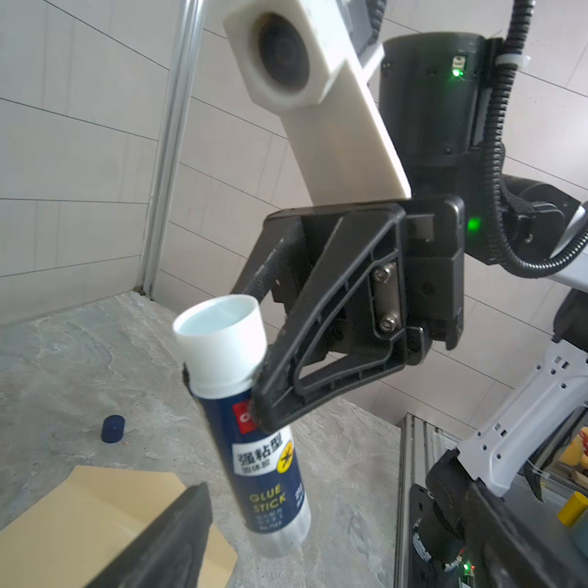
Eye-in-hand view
Which side border of the image, right or left, has more space between it and the yellow-tan envelope?
Right.

After turning this image 90 degrees to the left, is the yellow-tan envelope in the top or bottom half?
Bottom.

